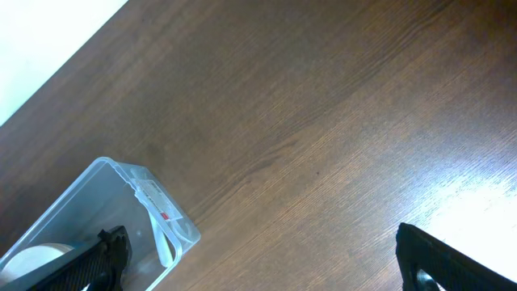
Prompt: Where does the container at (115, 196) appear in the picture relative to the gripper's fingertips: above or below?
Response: above

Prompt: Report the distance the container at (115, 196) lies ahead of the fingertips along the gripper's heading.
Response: 308 mm

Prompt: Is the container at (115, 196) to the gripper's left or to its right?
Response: left

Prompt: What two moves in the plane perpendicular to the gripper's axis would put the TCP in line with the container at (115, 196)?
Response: left: 251 mm and down: 205 mm

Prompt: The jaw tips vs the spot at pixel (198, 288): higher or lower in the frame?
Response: higher

